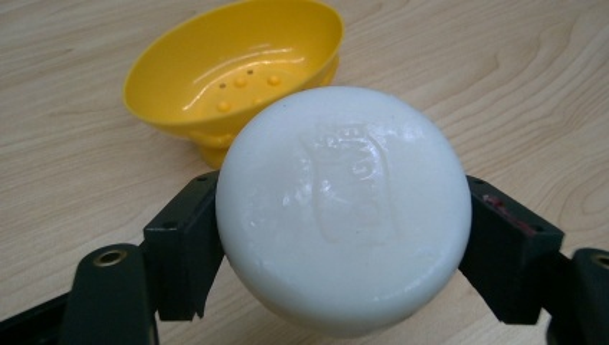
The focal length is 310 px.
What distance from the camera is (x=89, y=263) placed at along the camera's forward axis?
6.2 cm

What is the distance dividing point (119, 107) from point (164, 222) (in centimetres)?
18.3

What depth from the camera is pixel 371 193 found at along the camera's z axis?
7.1cm

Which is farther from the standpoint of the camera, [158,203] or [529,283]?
[158,203]

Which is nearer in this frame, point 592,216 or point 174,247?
point 174,247

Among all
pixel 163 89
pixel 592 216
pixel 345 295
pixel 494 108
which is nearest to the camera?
pixel 345 295

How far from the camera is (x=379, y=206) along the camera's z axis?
0.231 feet

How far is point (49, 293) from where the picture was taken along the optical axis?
156 mm

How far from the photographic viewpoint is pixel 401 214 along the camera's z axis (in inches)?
2.75

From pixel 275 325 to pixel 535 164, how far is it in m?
0.197

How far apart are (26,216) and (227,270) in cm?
11.9

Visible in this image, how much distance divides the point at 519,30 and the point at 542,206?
0.565 feet

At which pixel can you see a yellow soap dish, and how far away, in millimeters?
(237, 71), 198 millimeters

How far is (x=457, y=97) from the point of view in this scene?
0.766 ft

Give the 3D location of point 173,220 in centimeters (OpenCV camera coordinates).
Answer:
(-2.9, 1.0, 6.8)

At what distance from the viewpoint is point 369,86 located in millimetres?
233

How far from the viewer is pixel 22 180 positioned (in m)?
0.184

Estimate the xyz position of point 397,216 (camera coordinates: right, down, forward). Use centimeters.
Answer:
(2.1, 1.0, 7.0)
